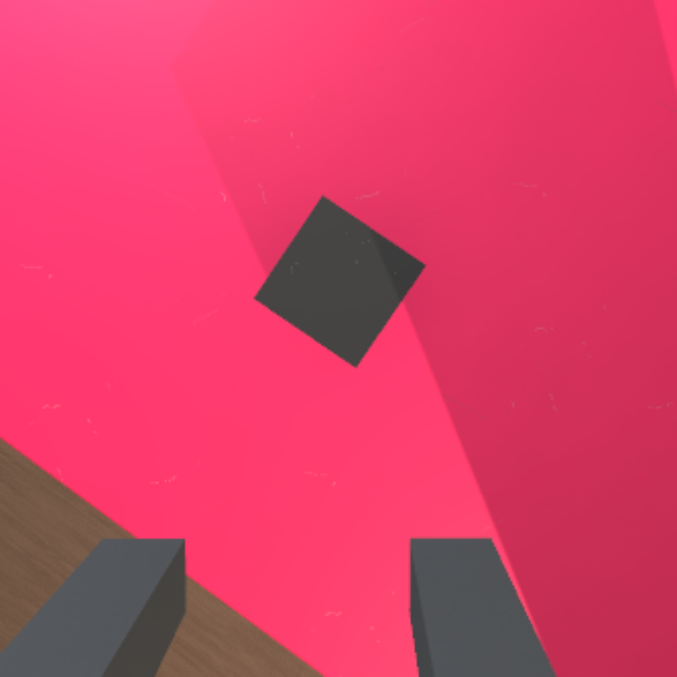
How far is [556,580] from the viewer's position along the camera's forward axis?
1.084 feet

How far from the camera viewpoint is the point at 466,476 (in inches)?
12.92

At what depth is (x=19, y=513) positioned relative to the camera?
135.8cm

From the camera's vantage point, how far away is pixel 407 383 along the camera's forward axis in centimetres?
32.5

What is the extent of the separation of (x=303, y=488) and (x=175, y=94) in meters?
0.202

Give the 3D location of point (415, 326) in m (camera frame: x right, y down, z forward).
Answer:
(0.038, -0.006, 0.322)

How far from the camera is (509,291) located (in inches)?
12.49

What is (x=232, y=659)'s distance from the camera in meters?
1.358

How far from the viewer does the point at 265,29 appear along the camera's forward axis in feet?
1.024

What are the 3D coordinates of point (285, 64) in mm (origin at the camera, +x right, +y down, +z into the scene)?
(-25, -133, 313)

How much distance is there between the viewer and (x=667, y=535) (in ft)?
1.064
